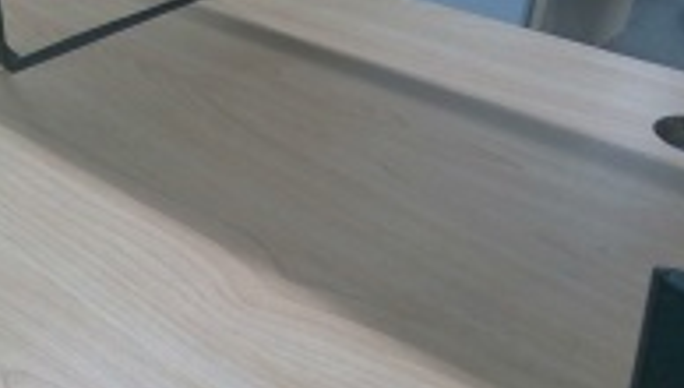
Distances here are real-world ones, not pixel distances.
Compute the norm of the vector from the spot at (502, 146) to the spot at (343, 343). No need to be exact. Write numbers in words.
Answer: twenty-four centimetres
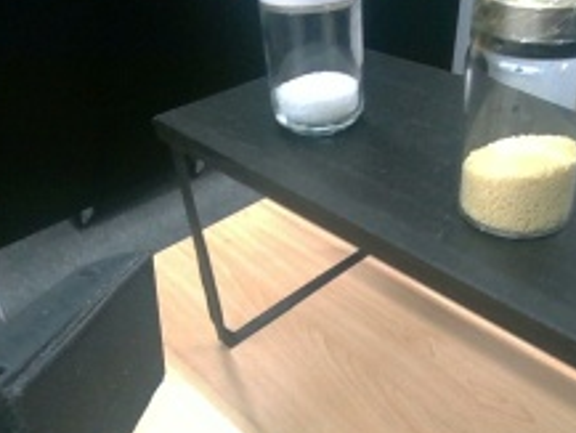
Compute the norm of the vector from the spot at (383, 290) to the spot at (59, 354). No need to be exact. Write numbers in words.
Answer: sixty centimetres
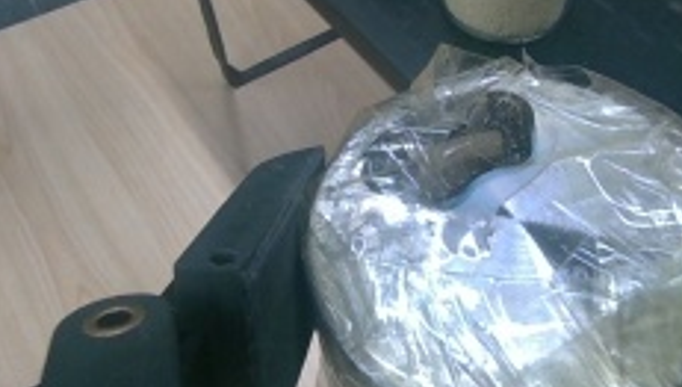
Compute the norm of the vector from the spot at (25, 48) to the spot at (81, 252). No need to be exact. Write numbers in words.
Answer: twenty-seven centimetres
